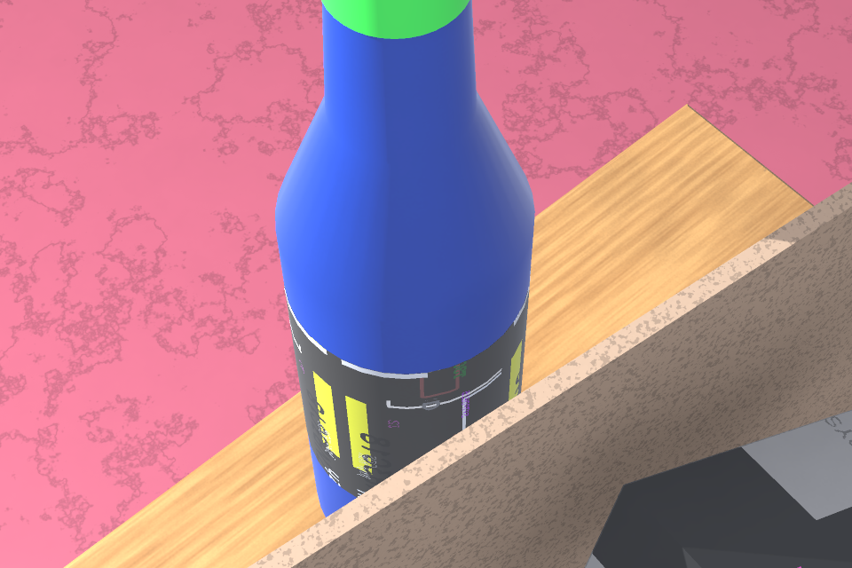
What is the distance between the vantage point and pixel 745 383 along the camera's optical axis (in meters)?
0.369

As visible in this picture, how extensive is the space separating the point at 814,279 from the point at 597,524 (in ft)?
0.262

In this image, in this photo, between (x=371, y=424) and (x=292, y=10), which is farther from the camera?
(x=292, y=10)

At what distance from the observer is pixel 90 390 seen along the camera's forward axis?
5.194ft

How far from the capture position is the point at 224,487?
0.481 m

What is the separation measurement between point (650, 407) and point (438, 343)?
0.051 metres

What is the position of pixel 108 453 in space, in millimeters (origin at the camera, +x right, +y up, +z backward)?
(-308, -164, -1545)

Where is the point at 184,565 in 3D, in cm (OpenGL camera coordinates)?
(-7.1, -8.3, -46.7)

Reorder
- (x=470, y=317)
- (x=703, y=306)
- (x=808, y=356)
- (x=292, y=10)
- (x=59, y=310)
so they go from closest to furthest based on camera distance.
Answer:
1. (x=703, y=306)
2. (x=470, y=317)
3. (x=808, y=356)
4. (x=59, y=310)
5. (x=292, y=10)

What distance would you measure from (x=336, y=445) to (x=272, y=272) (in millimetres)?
1251

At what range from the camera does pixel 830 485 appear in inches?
13.24

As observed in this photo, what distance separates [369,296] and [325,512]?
141 mm

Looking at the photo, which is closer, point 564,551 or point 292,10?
point 564,551

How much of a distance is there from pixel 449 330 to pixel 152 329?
1296 millimetres

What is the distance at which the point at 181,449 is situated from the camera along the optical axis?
1.546m

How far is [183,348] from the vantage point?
5.276ft

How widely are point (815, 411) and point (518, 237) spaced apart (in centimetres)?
11.6

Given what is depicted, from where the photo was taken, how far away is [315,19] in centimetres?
184.7

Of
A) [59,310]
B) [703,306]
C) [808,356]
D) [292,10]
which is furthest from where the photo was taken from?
[292,10]

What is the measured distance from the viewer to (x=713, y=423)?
377mm

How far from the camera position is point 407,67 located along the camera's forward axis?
30.2cm

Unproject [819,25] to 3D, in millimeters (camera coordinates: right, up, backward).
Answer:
(454, 299, -1835)
